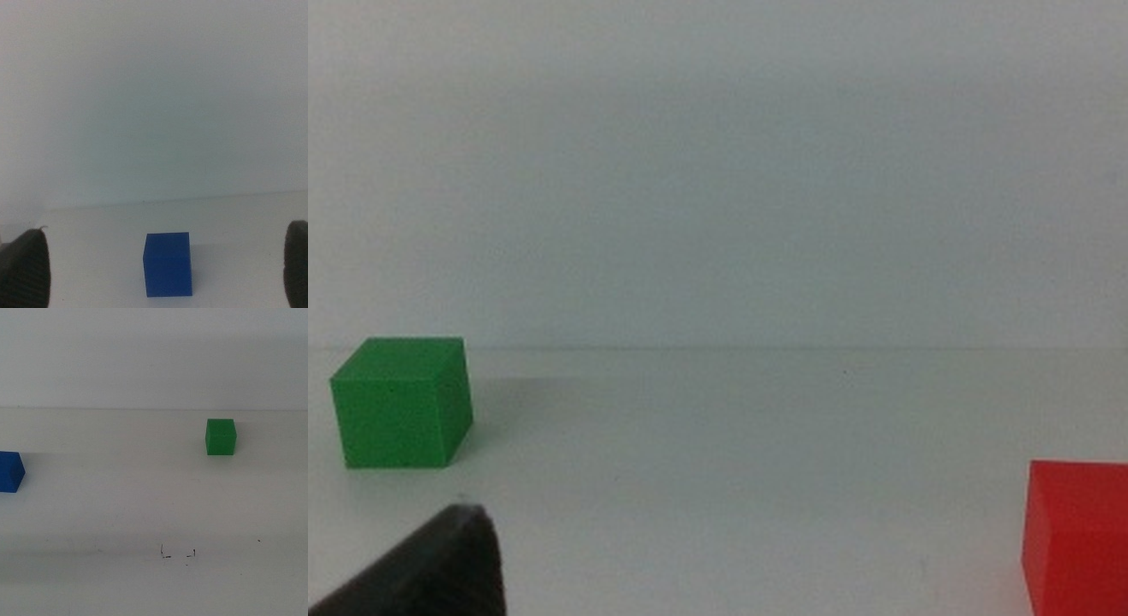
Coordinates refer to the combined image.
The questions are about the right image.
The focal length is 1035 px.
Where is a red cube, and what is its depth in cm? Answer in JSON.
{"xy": [1092, 550], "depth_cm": 38.5}
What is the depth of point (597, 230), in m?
0.634
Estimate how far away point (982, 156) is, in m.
0.618
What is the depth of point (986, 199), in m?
0.628
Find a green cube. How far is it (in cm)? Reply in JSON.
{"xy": [400, 399], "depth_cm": 51.2}
